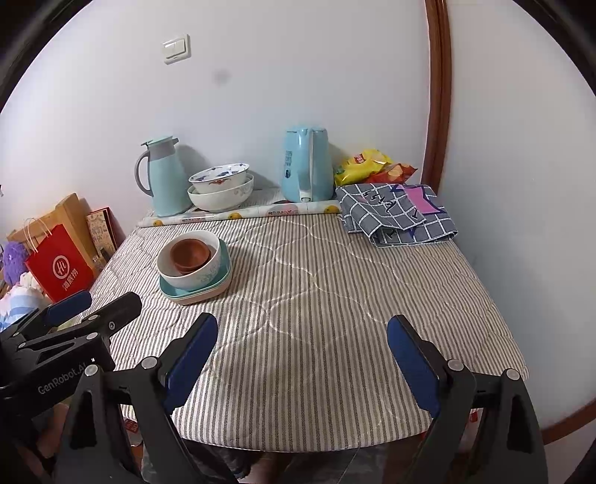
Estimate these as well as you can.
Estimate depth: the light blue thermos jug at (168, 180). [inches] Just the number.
22.1
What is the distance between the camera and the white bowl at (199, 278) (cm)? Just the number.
33.6
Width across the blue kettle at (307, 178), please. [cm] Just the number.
12.4
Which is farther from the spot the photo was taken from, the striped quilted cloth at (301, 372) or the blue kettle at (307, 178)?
blue kettle
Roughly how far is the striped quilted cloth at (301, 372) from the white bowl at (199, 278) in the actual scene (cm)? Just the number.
20.8
